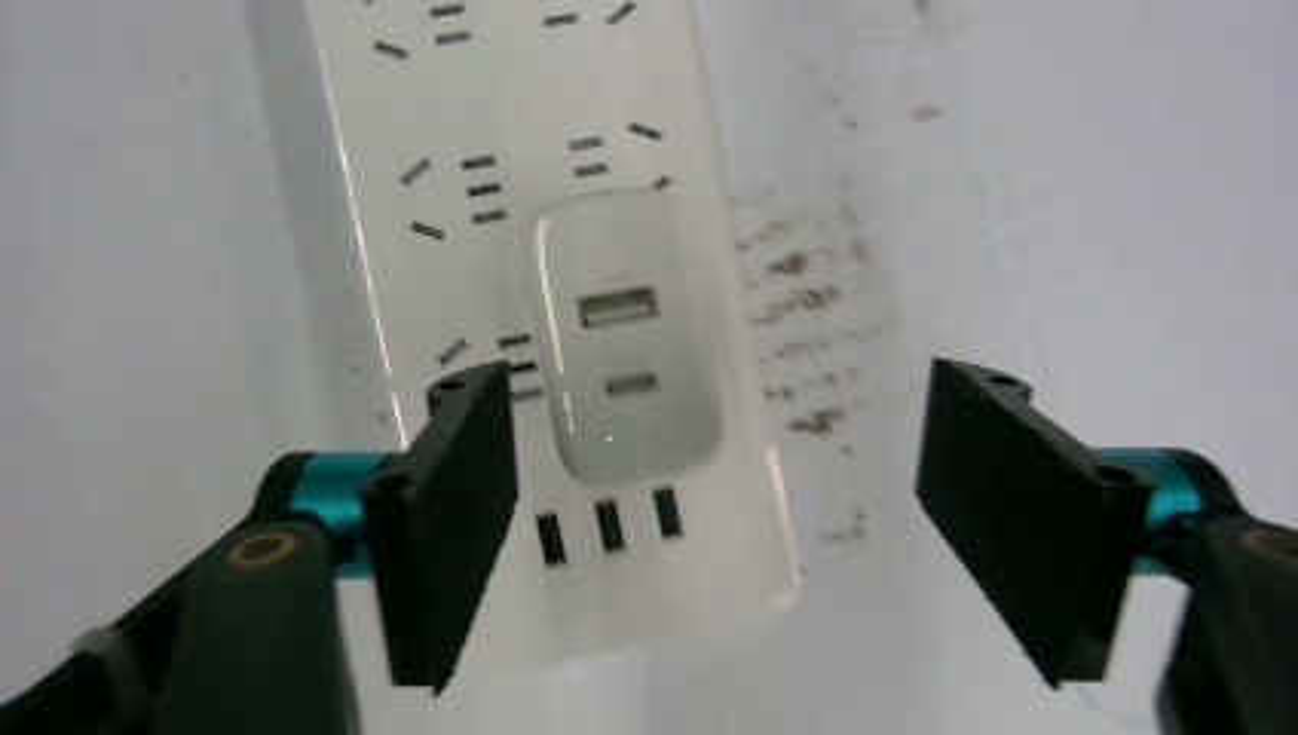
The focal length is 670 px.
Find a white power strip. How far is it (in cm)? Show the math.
Location: (512, 108)
Edge pixels: (380, 336), (735, 268)
Size in pixels = √((735 − 380)² + (336 − 268)²) = 361 px
Real size ≈ 8.4 cm
Distance = focal length × real size ÷ size in pixels = 670 × 8.4 ÷ 361 = 15.6 cm
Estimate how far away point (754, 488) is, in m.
0.158
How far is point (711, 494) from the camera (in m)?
0.157
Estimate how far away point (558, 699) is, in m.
0.182
